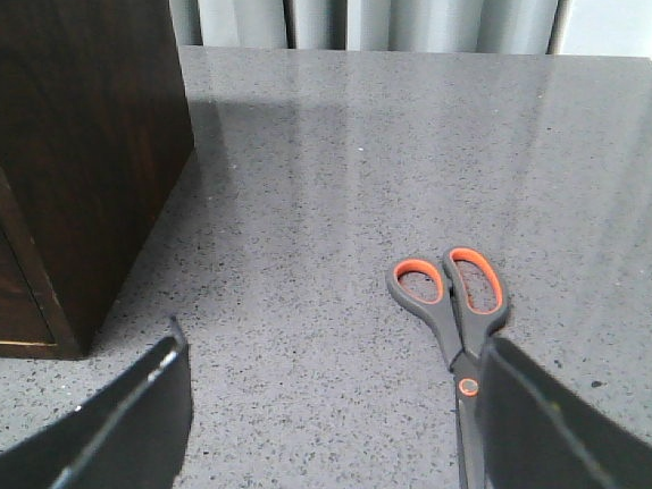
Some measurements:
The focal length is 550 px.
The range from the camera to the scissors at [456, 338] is 13.3in.
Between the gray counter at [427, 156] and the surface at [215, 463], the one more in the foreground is the surface at [215, 463].
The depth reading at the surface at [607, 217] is 17.3in.
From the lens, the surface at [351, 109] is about 23.2in away.
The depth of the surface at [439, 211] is 17.7in.
